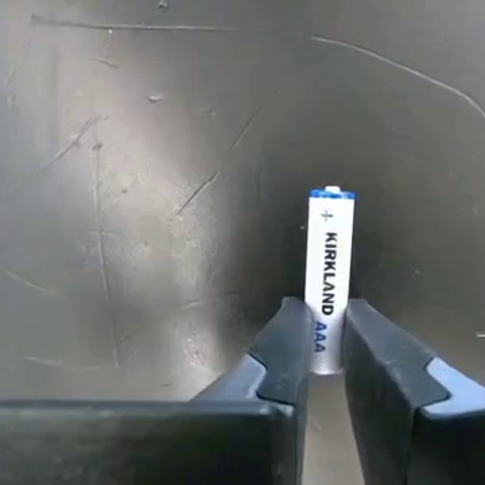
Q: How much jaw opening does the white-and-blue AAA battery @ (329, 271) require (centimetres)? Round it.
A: 1
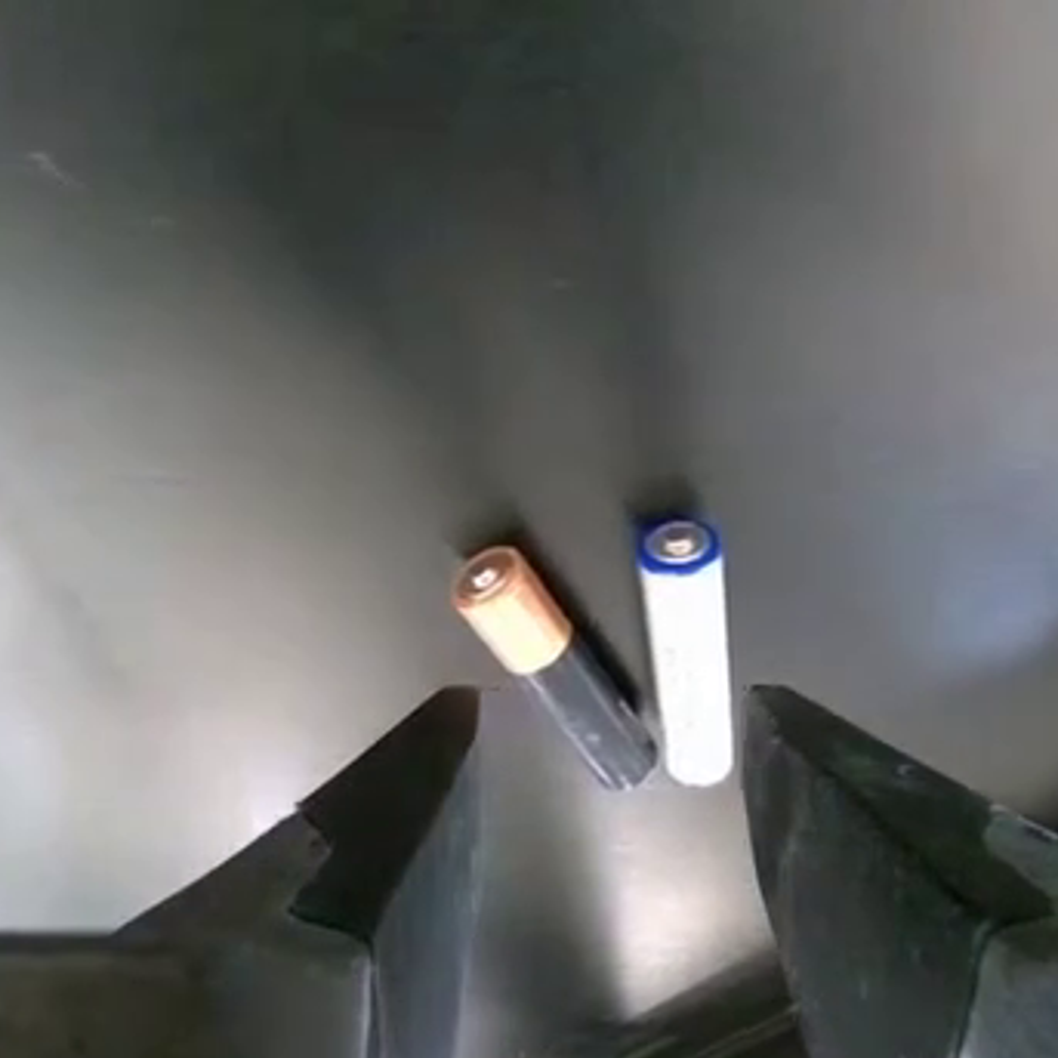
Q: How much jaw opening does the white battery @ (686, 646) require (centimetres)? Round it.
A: 1
